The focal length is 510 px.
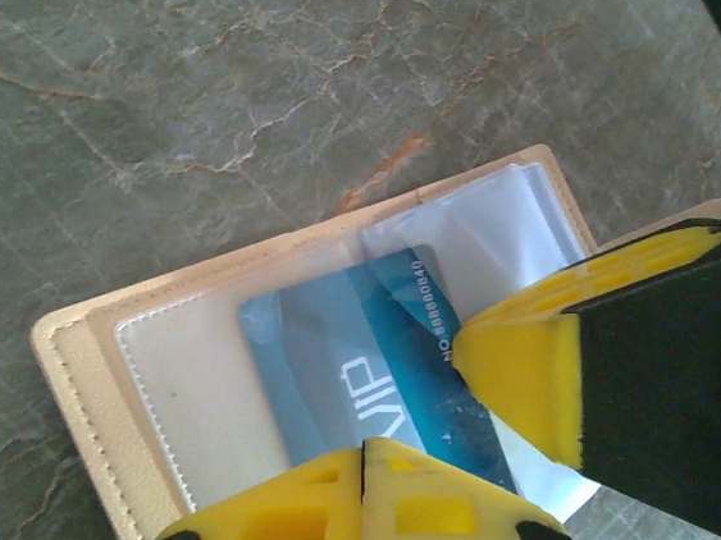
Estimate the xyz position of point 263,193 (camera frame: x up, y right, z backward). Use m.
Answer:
(0.019, -0.025, -0.129)

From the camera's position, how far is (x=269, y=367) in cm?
11.6

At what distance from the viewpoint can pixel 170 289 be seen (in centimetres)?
11.3

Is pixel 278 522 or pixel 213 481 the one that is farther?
pixel 213 481

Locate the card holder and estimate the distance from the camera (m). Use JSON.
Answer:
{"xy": [78, 365], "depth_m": 0.101}

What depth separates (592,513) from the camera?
0.149 meters

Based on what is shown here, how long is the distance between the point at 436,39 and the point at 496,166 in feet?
0.160

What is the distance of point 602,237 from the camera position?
186 millimetres

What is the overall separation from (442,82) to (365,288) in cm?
8.3

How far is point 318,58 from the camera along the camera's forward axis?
148mm

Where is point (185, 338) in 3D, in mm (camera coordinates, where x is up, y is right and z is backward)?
(-15, -39, -111)

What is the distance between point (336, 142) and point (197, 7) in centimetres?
5.1

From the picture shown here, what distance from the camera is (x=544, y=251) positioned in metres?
0.160

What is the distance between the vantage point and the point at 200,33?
0.133m

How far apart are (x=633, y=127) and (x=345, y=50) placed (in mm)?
135

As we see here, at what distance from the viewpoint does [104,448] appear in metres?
0.099

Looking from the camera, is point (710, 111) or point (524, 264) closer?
point (524, 264)

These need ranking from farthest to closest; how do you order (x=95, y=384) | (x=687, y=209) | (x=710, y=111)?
(x=710, y=111)
(x=687, y=209)
(x=95, y=384)
